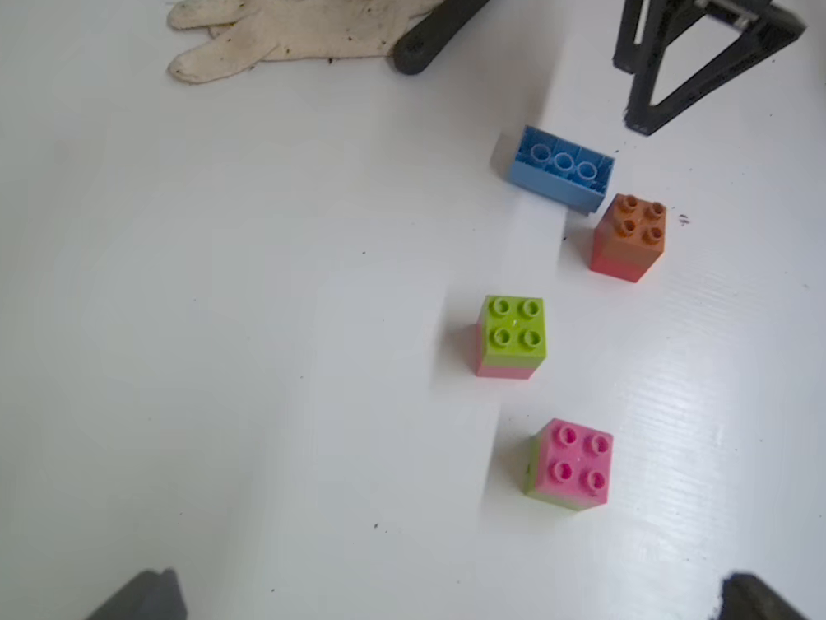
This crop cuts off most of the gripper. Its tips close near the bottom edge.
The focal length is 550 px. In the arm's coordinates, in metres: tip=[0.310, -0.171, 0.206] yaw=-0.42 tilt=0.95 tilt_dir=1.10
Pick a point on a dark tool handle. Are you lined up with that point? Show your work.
Dark tool handle: pixel (462, 11)
Where the gripper would land if lowered vertically: (416, 598)
Error right in the image ≈ 0.024 m
Error up in the image ≈ 0.368 m
Image right, in the arm's axes = (cos(yaw), sin(yaw)) = (cos(-0.42), sin(-0.42)) = (0.913, -0.408)
Image up, in the arm's axes = (-sin(yaw), cos(yaw)) = (0.408, 0.913)
Move = error right * image right + error up * image up = 0.024 * (0.913, -0.408) + 0.368 * (0.408, 0.913) = (0.172, 0.326) m
New position = tip + move = (0.310, -0.171) + (0.172, 0.326) = (0.482, 0.155) m
Distance to move = sqrt(0.172^2 + 0.326^2) = 0.369 m
Lined up (within 0.02 m)? 0.369 >= 0.02, so no
